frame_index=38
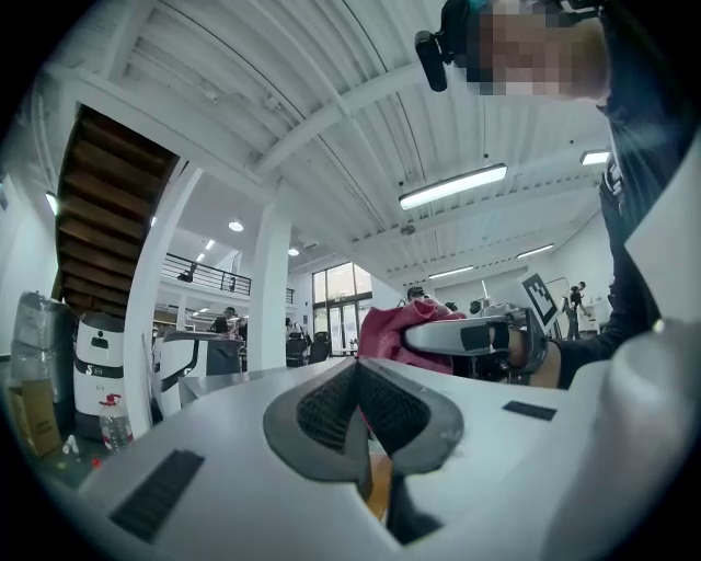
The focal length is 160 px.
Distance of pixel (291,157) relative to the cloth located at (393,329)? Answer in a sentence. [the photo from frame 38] The vector from the cloth located at (393,329) to pixel (291,157) has a length of 185.5 cm.
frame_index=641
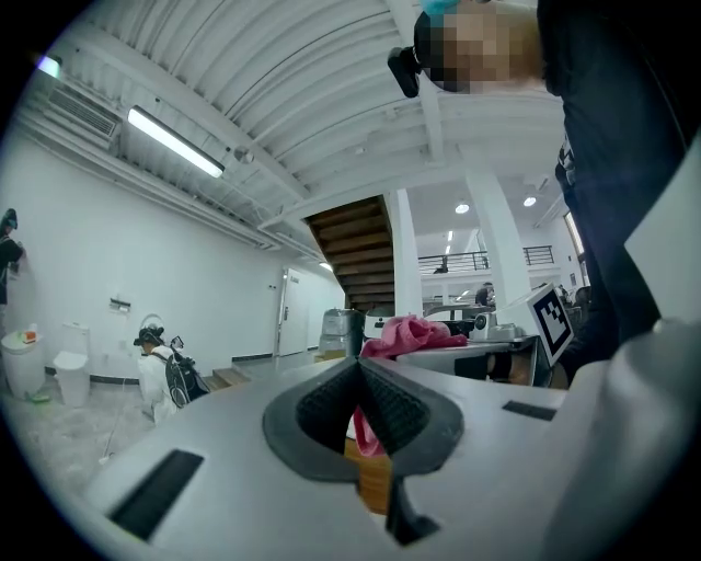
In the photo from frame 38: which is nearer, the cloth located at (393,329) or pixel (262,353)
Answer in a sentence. From the camera's viewpoint, the closer of the cloth located at (393,329) and pixel (262,353) is the cloth located at (393,329).
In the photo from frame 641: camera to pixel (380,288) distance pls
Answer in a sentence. From where the picture was taken, pixel (380,288) is about 316.0 cm away.
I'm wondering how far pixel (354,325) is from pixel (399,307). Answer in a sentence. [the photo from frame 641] The direct distance between pixel (399,307) and pixel (354,325) works out to 128.3 cm.
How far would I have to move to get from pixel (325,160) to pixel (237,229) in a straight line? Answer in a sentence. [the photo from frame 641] As the crow flies, pixel (325,160) to pixel (237,229) is 185.3 cm.
